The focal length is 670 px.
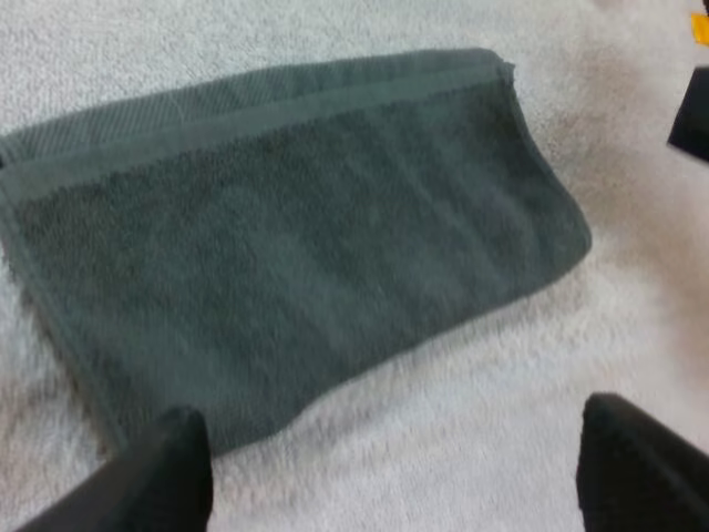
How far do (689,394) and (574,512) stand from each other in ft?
0.472

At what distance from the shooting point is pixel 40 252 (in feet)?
0.794

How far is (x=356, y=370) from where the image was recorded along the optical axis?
0.310 meters

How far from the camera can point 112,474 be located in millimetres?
77

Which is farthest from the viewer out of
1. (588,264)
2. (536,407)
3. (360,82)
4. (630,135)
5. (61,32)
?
(630,135)

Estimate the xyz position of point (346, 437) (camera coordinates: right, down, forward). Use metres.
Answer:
(-0.010, 0.071, 0.302)

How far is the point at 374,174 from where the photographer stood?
336 mm

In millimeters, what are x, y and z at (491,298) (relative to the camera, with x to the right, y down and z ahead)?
(67, 11, 368)

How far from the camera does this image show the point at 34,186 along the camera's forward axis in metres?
0.244

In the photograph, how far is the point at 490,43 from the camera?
15.81 inches

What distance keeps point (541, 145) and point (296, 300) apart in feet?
0.660

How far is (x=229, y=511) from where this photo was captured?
0.265 meters

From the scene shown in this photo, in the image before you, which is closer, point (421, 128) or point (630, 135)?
point (421, 128)

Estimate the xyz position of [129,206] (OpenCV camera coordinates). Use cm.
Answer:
(-9.3, -2.8, 26.3)

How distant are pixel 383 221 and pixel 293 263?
0.057 metres

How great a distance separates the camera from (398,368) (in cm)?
32.4

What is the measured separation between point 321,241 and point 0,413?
14.6cm

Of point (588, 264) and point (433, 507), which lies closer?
point (433, 507)

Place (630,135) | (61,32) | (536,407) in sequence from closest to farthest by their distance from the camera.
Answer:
1. (61,32)
2. (536,407)
3. (630,135)

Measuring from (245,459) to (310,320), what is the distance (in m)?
0.065

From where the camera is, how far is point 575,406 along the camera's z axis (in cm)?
39.3

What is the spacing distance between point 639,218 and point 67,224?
0.365 metres

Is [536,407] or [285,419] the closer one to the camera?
[285,419]
